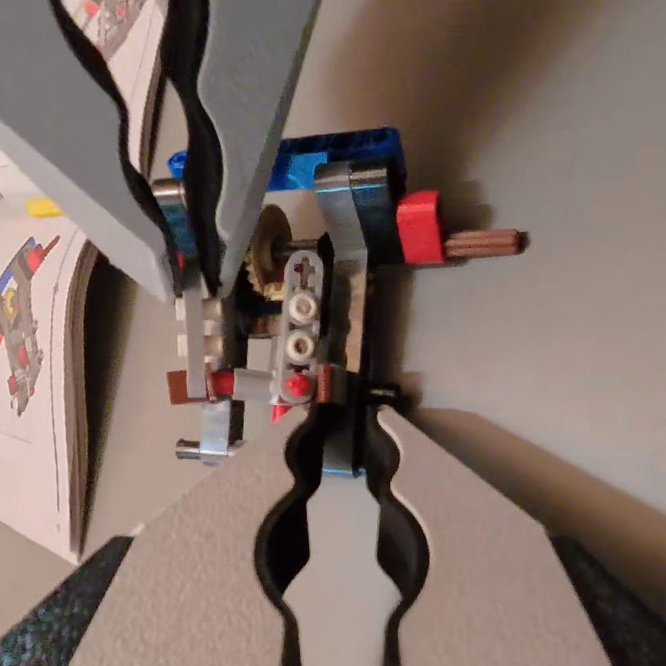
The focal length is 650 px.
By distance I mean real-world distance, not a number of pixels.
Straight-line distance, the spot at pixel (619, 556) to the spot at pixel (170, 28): 12 cm.
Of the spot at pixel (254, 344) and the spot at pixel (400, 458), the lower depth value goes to the spot at pixel (400, 458).
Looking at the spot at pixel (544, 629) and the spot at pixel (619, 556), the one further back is the spot at pixel (619, 556).
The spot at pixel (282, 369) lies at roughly 14 cm from the camera.
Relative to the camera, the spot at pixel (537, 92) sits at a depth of 15 cm.
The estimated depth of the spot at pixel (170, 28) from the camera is 13 cm.
